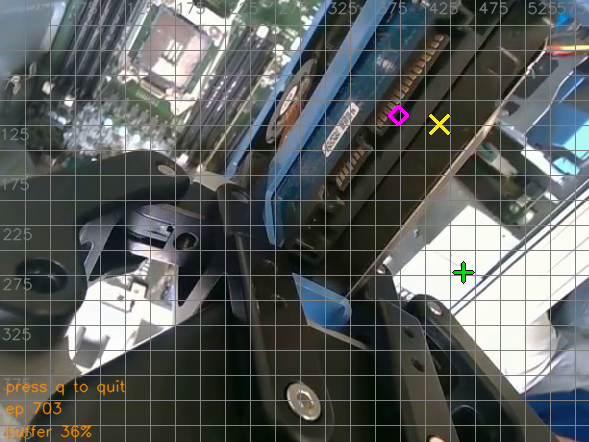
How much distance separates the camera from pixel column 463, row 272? ~36.1 centimeters.
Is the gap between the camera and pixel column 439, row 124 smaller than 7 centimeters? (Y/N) N.
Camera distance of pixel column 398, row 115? ~10.2 centimeters.
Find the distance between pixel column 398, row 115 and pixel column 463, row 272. ~29.1 centimeters.
